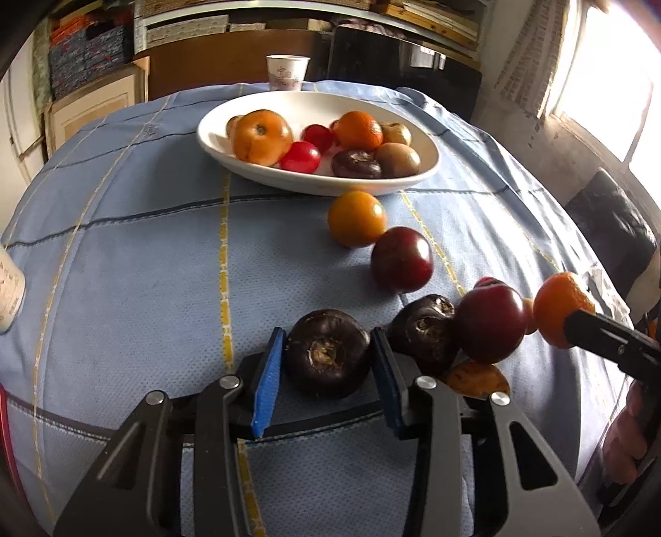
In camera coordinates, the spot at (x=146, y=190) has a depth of 18.6 centimetres.
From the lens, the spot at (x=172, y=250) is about 15.2 centimetres away.
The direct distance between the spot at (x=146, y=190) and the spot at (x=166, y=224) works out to 6.4 centimetres.
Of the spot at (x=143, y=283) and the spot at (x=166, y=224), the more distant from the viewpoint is the spot at (x=166, y=224).
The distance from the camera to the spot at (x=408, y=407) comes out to 6.9 centimetres.
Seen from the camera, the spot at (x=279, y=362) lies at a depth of 10.4 centimetres.
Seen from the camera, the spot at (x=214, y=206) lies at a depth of 18.2 centimetres.
